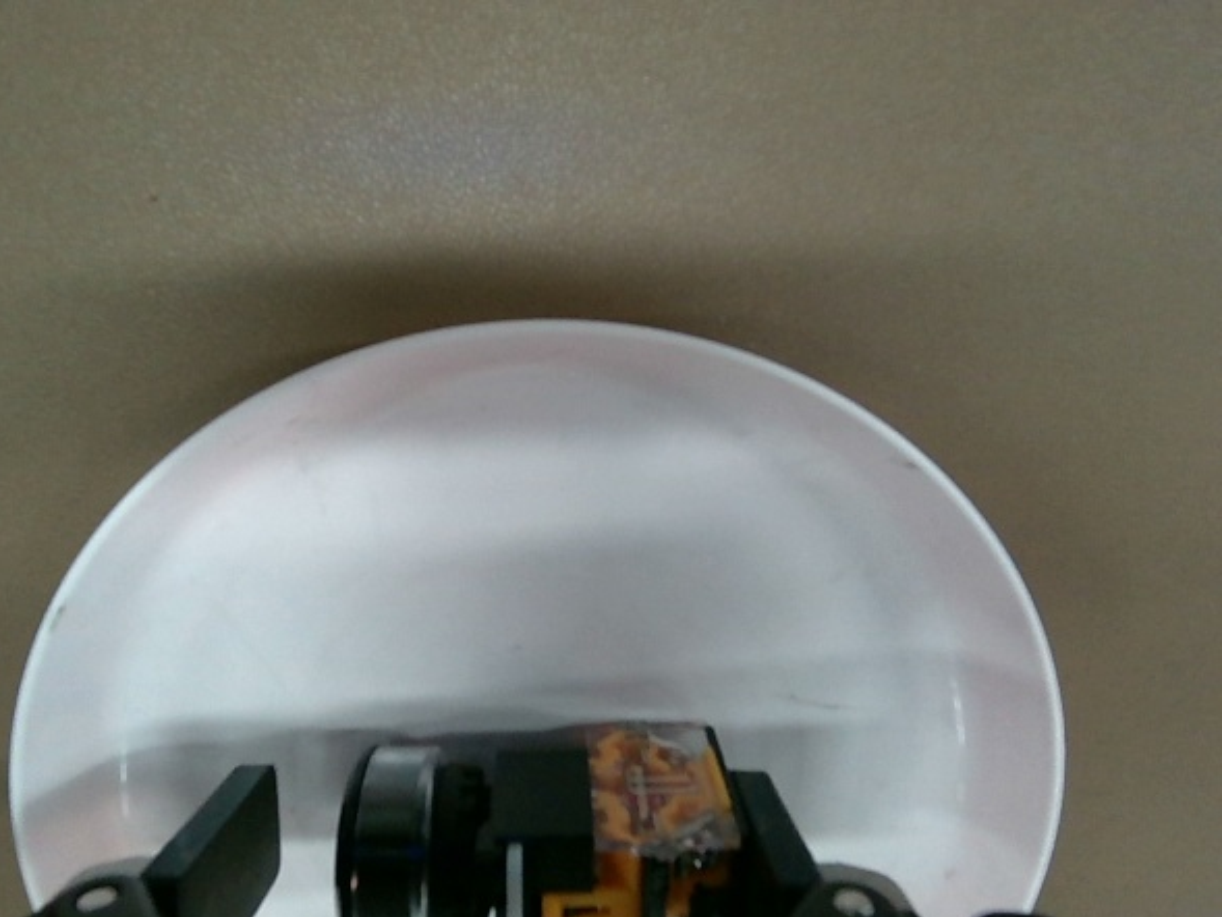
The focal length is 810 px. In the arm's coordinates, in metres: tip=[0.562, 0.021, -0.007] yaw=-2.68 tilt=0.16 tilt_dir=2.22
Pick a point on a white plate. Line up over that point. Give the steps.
White plate: at (509, 523)
Going straight down, the gripper lands at: (510, 793)
Gap right in the image ≈ 0.002 m
Gap up in the image ≈ 0.059 m
Image right, in the arm's axes = (cos(yaw), sin(yaw)) = (cos(-2.68), sin(-2.68)) = (-0.895, -0.445)
Image up, in the arm's axes = (-sin(yaw), cos(yaw)) = (0.445, -0.895)
Move = gap right · image right + gap up · image up = 0.002 · (-0.895, -0.445) + 0.059 · (0.445, -0.895) = (0.024, -0.054) m
Target = tip + move = (0.562, 0.021) + (0.024, -0.054) = (0.586, -0.033) m
Length of the move = √(0.024² + (-0.054)²) = 0.059 m
Lined up to begin with (within 0.02 m)? 0.059 ≥ 0.02, so no
